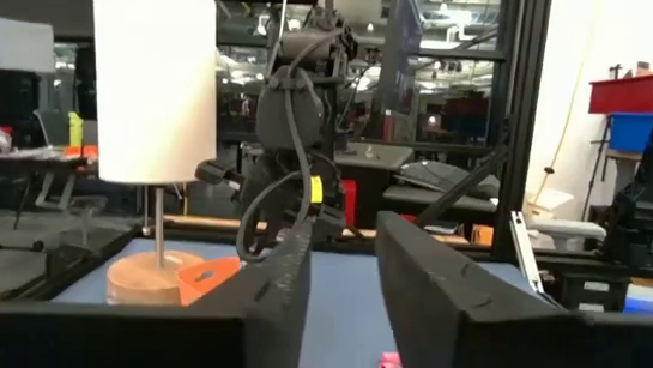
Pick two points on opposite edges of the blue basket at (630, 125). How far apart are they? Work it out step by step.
Physical size ~ 21.6 cm
Edge pixels: (630, 152), (634, 112)
Size in pixels = sqrt((634 - 630)**2 + (152 - 112)**2) = 40 px
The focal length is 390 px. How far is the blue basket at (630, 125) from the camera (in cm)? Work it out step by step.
Distance = focal length * physical size / size in pixels = 390 * 21.6 / 40 = 210.6 cm
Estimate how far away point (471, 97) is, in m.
3.166
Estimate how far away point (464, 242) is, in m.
0.821
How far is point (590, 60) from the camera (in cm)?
254.9
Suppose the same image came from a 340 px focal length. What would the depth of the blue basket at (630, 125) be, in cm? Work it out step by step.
Distance = focal length * physical size / size in pixels = 340 * 21.6 / 40 = 183.6 cm
